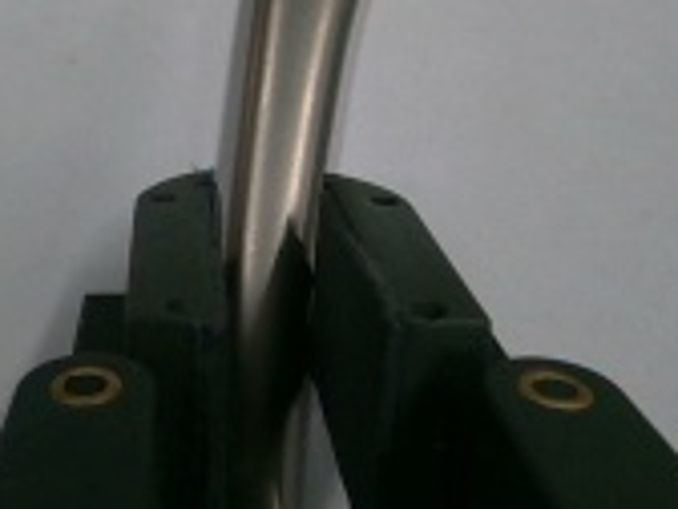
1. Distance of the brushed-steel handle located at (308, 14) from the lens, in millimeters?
It's 110 mm away.
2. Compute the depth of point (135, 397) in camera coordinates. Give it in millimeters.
The camera is 67 mm from point (135, 397).
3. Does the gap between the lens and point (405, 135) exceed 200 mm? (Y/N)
N
